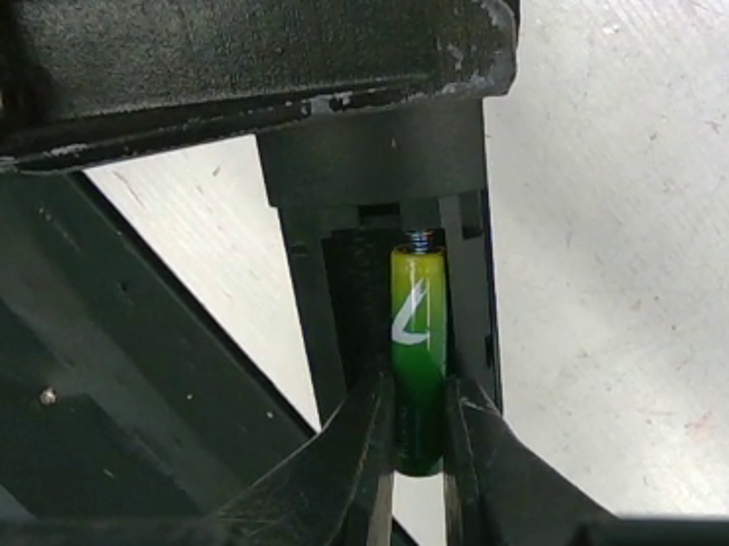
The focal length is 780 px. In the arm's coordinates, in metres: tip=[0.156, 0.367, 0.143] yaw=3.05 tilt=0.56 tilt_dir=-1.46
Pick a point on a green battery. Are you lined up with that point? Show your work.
Green battery: pixel (418, 265)
Spot straight below the gripper: (474, 223)
Offset right in the picture ≈ 0.001 m
Offset up in the picture ≈ 0.026 m (measured in the arm's xy plane; from this camera angle, the point appears below the landing spot)
Picture right, in the arm's axes = (cos(yaw), sin(yaw)) = (cos(3.05), sin(3.05)) = (-0.996, 0.091)
Picture up, in the arm's axes = (-sin(yaw), cos(yaw)) = (-0.091, -0.996)
Move = offset right * picture right + offset up * picture up = 0.001 * (-0.996, 0.091) + 0.026 * (-0.091, -0.996) = (-0.003, -0.026) m
Target = tip + move = (0.156, 0.367) + (-0.003, -0.026) = (0.153, 0.341) m
Distance to move = sqrt((-0.003)^2 + (-0.026)^2) = 0.026 m
Lined up (within 0.02 m)? 0.026 >= 0.02, so no
